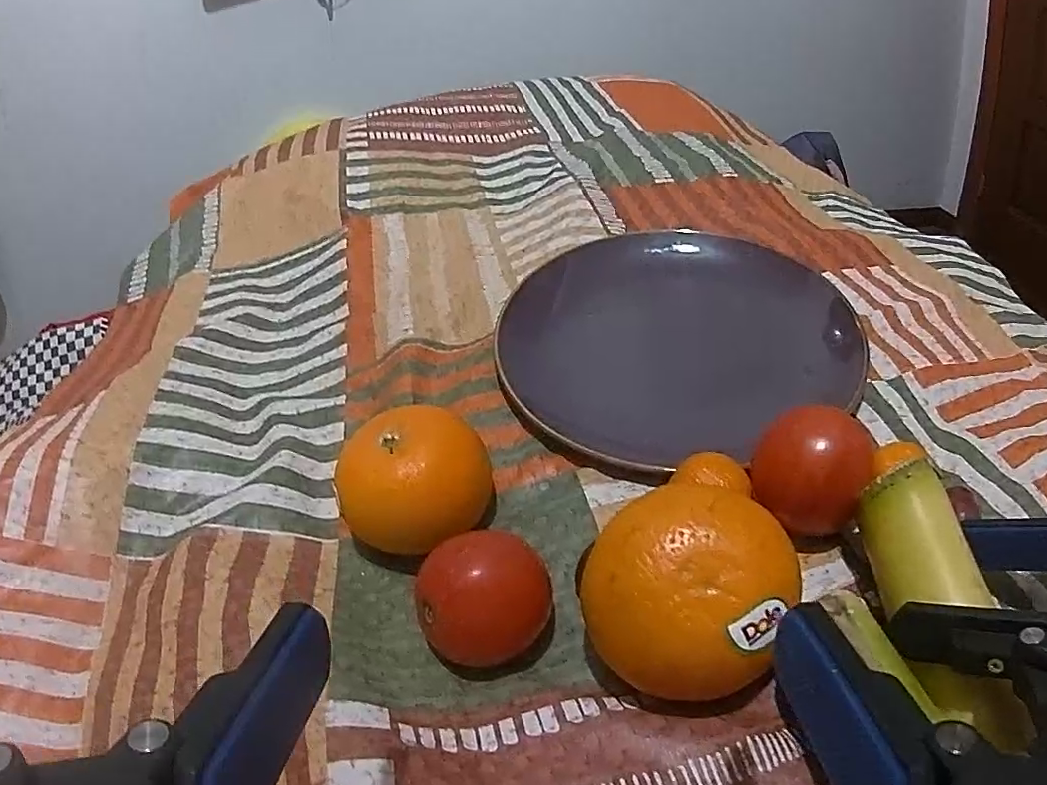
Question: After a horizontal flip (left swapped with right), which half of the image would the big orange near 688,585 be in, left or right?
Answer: Left.

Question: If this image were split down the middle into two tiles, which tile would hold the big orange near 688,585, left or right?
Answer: Right.

